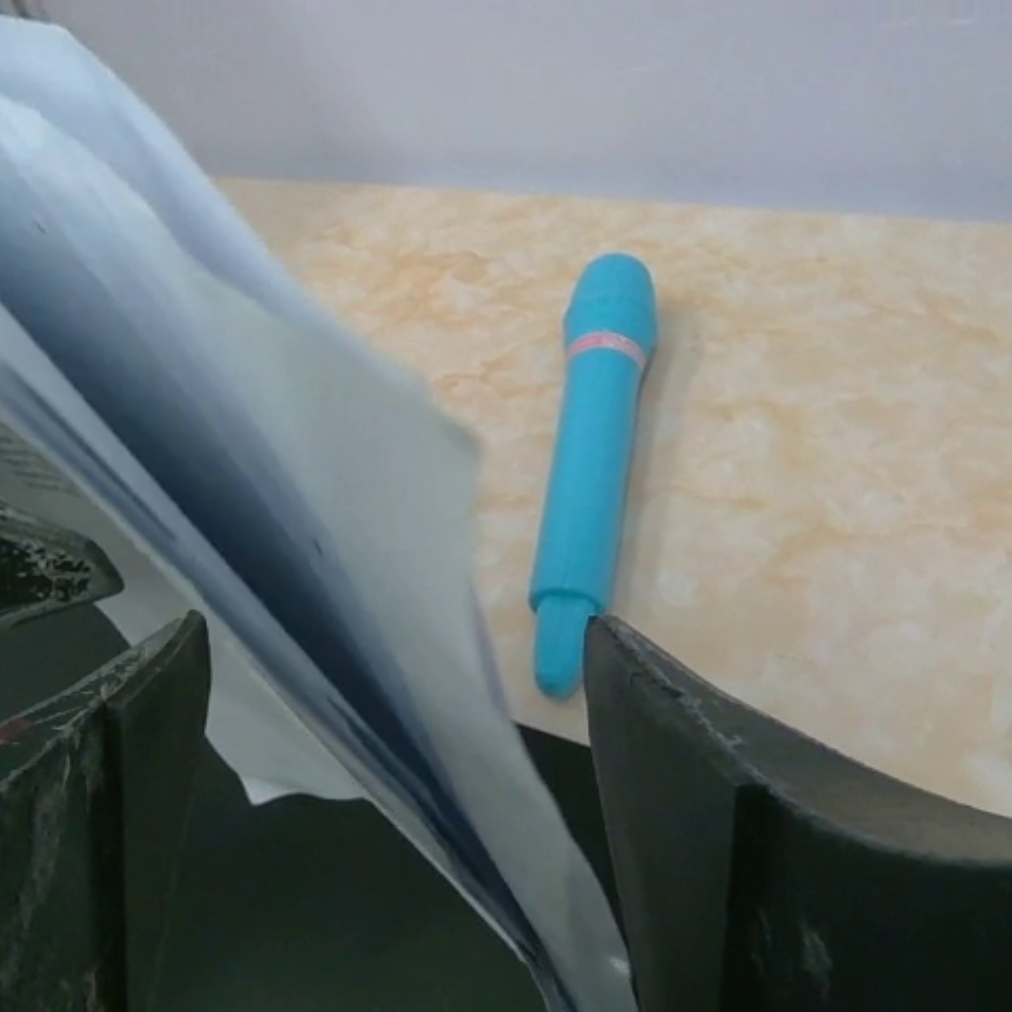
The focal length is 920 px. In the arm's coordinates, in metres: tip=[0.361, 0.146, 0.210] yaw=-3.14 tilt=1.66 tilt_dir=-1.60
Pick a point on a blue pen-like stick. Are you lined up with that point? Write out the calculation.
Blue pen-like stick: at (608, 325)
Spot straight below the gripper: (595, 1010)
Offset right in the image ≈ 0.054 m
Offset up in the image ≈ 0.276 m
Image right, in the arm's axes = (cos(yaw), sin(yaw)) = (cos(-3.14), sin(-3.14)) = (-1.000, -0.002)
Image up, in the arm's axes = (-sin(yaw), cos(yaw)) = (0.002, -1.000)
Move = offset right * image right + offset up * image up = 0.054 * (-1.000, -0.002) + 0.276 * (0.002, -1.000) = (-0.053, -0.276) m
New position = tip + move = (0.361, 0.146) + (-0.053, -0.276) = (0.308, -0.130) m
Distance to move = sqrt((-0.053)^2 + (-0.276)^2) = 0.281 m
Lined up (within 0.02 m)? 0.281 >= 0.02, so no
